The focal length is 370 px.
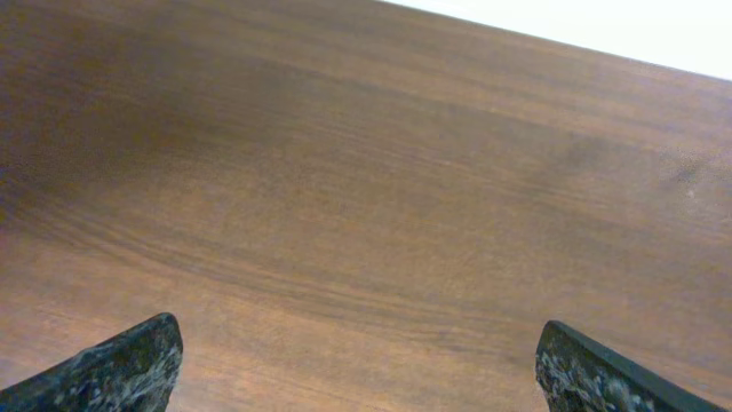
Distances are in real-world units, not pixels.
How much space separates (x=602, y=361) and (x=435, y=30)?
0.50 meters

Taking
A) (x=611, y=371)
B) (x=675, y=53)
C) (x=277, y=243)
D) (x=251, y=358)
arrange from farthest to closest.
(x=675, y=53) → (x=277, y=243) → (x=251, y=358) → (x=611, y=371)

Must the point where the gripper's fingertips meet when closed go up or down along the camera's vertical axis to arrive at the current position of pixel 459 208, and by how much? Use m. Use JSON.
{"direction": "up", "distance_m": 0.031}

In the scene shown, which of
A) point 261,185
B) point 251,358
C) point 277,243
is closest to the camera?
point 251,358

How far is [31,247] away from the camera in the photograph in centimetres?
34.8

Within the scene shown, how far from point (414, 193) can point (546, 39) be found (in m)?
0.30

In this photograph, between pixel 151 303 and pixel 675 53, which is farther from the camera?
pixel 675 53

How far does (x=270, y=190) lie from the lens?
0.39m

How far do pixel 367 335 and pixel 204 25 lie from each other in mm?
432

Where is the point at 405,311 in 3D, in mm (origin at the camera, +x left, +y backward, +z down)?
(-36, -344, 97)

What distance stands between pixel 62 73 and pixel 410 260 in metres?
0.46

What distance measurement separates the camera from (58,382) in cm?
6.0

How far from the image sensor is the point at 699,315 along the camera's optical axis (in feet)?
1.17

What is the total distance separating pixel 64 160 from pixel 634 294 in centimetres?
59.8

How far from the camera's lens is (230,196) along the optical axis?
1.251 ft

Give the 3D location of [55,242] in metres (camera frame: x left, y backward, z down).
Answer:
(0.298, -0.352, 0.034)

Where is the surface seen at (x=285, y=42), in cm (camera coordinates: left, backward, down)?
(10.4, -47.1, -20.9)

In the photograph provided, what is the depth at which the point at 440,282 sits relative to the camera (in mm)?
358

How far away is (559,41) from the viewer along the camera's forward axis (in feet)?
1.63

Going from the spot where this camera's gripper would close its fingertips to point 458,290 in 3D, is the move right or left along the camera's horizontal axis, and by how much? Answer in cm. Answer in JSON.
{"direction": "right", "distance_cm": 8.8}

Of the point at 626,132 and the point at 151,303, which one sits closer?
the point at 151,303

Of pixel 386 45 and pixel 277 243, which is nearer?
pixel 277 243

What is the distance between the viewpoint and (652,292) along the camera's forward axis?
1.196ft

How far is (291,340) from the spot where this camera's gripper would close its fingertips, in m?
0.26

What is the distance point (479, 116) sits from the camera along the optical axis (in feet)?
1.45

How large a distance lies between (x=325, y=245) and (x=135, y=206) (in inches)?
7.72

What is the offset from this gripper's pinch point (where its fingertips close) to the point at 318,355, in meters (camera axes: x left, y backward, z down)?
(0.041, -0.230, 0.097)
